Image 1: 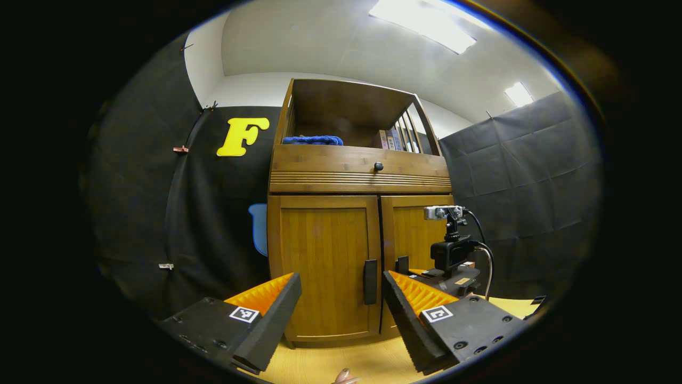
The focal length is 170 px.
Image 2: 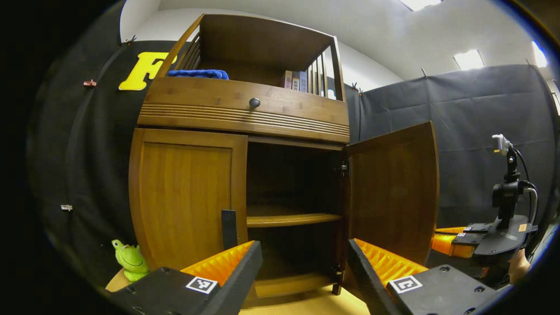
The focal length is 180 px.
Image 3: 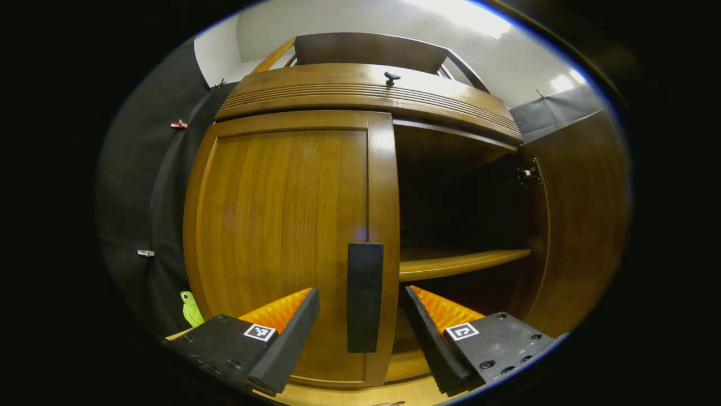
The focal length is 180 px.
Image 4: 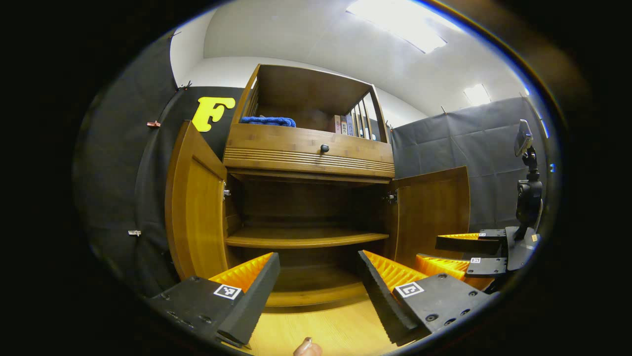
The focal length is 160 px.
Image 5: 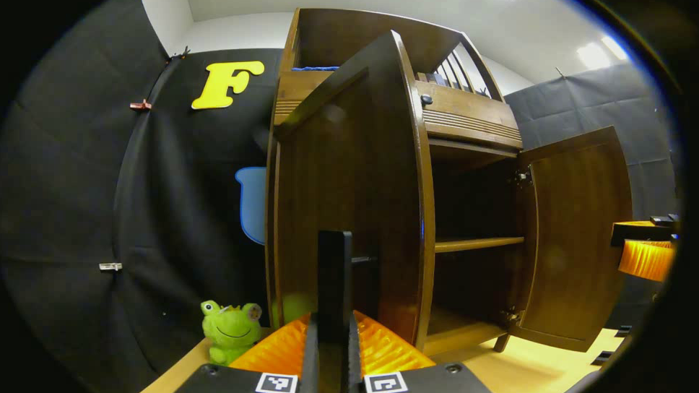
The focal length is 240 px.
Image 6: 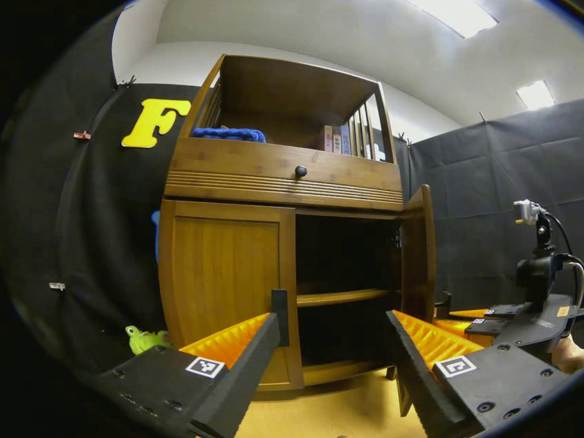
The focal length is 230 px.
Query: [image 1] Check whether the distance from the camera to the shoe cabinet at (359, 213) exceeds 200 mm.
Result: yes
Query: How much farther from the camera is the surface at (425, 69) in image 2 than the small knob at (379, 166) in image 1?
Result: 1416 mm
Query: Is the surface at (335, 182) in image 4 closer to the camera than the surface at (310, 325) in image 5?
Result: no
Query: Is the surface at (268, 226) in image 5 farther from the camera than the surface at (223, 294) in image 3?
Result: yes
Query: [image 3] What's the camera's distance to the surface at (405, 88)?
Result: around 213 mm
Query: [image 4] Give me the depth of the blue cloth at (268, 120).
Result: around 487 mm
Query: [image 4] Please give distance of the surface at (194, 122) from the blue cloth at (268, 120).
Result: around 669 mm
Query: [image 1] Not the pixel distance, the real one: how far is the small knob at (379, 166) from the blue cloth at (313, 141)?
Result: around 224 mm
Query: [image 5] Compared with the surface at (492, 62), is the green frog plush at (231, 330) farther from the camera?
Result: no
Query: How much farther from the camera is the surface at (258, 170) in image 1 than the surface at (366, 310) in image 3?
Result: 711 mm
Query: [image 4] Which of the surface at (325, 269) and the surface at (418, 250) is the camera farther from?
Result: the surface at (325, 269)
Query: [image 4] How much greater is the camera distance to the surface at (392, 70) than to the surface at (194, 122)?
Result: around 851 mm
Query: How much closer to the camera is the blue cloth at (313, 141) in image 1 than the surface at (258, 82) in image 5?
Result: 337 mm
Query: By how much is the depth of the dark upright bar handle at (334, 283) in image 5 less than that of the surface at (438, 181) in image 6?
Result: 1037 mm
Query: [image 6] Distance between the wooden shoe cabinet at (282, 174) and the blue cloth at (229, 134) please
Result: around 194 mm
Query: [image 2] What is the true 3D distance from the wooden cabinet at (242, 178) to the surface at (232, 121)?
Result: around 147 mm
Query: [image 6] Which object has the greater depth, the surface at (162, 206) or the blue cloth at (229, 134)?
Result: the blue cloth at (229, 134)
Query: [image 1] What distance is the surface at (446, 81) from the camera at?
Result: around 1530 mm
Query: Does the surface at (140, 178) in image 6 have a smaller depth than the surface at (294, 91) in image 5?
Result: no
